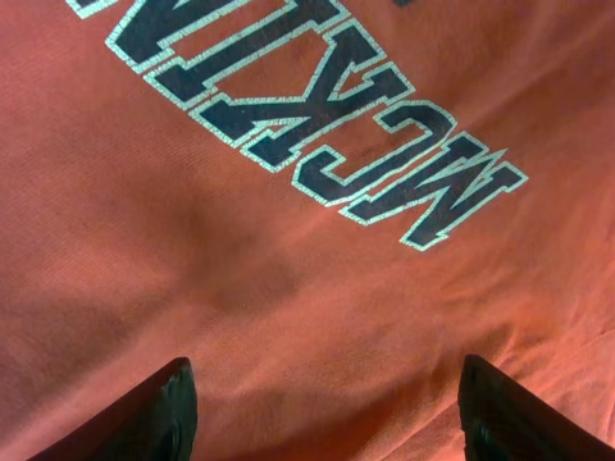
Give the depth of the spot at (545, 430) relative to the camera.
Approx. 59mm
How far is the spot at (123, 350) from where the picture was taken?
Approx. 107mm
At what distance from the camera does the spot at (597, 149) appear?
Approx. 134mm
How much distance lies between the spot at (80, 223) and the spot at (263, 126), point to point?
Approx. 48mm
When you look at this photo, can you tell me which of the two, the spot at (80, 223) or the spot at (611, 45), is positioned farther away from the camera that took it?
The spot at (611, 45)
